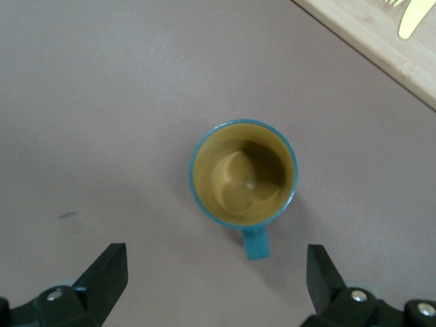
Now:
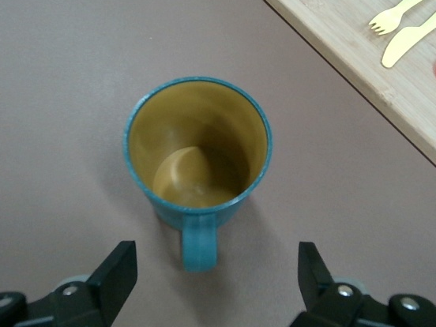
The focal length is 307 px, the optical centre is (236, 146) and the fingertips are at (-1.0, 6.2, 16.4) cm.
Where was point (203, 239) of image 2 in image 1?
[258, 241]
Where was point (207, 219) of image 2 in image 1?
[259, 229]
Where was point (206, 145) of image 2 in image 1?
[247, 149]
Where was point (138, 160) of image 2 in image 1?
[199, 183]
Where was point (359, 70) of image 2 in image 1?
[376, 48]
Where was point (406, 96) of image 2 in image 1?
[424, 66]
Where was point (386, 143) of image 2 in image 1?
[408, 114]
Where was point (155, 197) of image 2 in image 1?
[216, 216]
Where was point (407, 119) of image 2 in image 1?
[425, 90]
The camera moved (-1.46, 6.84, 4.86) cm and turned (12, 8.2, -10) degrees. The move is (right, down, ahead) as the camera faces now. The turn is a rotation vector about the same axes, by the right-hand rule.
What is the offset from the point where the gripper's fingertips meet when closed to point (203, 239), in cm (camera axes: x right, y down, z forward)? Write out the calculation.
Same point in image 1: (258, 241)
Lens distortion: small
With the camera's turn undone = (258, 241) rotated by (-12, -8.2, 10) degrees = (190, 317)
Parallax in y = 317 - 239 = 78 px
Pixels from centre = 317 - 146 = 171 px
Depth = (focal length × move down - pixels from centre × move ahead) / parallax = (307 × 6.84 - 171 × 4.86) / 78 = (2099.88 - 831.06) / 78 = 1268.82 / 78 = 16.3 cm
Right of the camera = (x - centre x) × depth / focal length = (203 - 236) × 16.3 / 307 = -1.8 cm
Down from the camera = (y - centre y) × depth / focal length = (239 - 146) × 16.3 / 307 = 4.9 cm
From the fingertips = (right, down, depth) - fingertips = (-1.8, 4.9, 16.3) - (-1.0, 6.2, 16.4) = (-0.8, -1.3, -0.1) cm
If I closed now, would that point be between the fingertips? maybe
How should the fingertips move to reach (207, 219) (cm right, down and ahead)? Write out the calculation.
Same point in image 1: (259, 229)
Lens distortion: small
With the camera's turn undone = (259, 229) rotated by (-12, -8.2, 10) degrees = (193, 303)
Parallax in y = 303 - 219 = 84 px
Pixels from centre = 303 - 146 = 157 px
Depth = (focal length × move down - pixels from centre × move ahead) / parallax = (307 × 6.84 - 157 × 4.86) / 84 = (2099.88 - 763.02) / 84 = 1336.86 / 84 = 15.9 cm
Right of the camera = (x - centre x) × depth / focal length = (207 - 236) × 15.9 / 307 = -1.5 cm
Down from the camera = (y - centre y) × depth / focal length = (219 - 146) × 15.9 / 307 = 3.8 cm
From the fingertips = (right, down, depth) - fingertips = (-1.5, 3.8, 15.9) - (-1.0, 6.2, 16.4) = (-0.5, -2.4, -0.5) cm
If I closed now, would that point be between the fingertips? no
